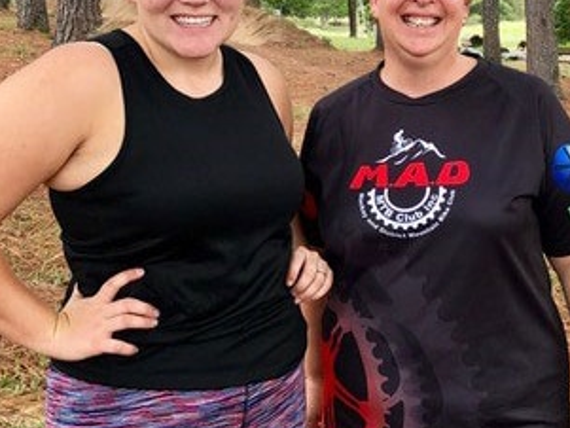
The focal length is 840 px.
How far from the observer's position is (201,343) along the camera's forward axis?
5.87ft

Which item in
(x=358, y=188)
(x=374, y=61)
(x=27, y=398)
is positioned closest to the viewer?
(x=358, y=188)

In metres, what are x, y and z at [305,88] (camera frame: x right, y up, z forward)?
(0.34, 2.02, 13.36)

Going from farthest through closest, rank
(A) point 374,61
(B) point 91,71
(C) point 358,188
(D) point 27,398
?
1. (A) point 374,61
2. (D) point 27,398
3. (C) point 358,188
4. (B) point 91,71

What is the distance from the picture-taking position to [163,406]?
1.76 metres

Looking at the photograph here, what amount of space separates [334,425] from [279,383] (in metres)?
0.30

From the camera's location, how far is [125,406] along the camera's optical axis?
176 centimetres

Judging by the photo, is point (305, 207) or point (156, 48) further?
point (305, 207)

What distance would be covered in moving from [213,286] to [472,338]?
605 millimetres

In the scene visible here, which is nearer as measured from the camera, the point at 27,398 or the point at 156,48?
the point at 156,48

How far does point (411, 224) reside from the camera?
6.25 ft

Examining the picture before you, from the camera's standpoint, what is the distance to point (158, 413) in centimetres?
176

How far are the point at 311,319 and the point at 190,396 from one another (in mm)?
508

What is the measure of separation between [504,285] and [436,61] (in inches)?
21.6

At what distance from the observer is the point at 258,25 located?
24.3 m

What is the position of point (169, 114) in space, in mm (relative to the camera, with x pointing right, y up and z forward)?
(-237, 206, 1738)

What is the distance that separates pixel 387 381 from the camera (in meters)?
1.98

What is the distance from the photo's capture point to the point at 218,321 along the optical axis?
1.81 m

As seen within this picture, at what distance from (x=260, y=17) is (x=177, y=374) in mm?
23816

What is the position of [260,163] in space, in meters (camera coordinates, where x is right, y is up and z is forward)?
(-0.05, 0.11, 1.81)

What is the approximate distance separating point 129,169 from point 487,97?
85cm

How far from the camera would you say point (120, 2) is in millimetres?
2197

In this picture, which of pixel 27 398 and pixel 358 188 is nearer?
pixel 358 188
